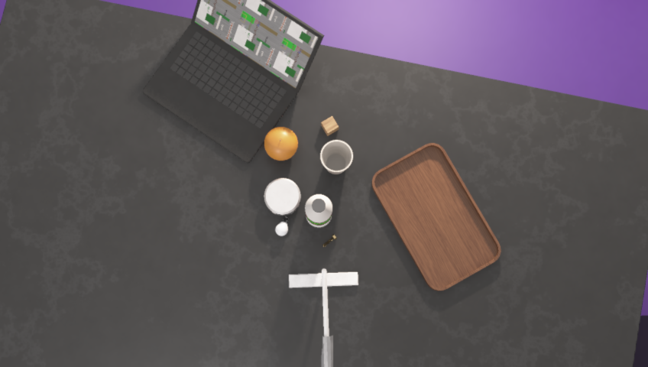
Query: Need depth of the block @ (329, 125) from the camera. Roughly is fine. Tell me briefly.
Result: The block @ (329, 125) sits about 7 ft away.
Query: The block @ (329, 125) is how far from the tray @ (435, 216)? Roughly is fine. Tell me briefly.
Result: roughly 1 ft
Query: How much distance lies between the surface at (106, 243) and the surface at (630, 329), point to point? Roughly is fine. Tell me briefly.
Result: Around 4 ft.
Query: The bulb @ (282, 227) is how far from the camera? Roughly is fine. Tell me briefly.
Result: Around 7 ft.
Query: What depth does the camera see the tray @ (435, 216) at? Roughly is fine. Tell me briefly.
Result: Looks like 7 ft.
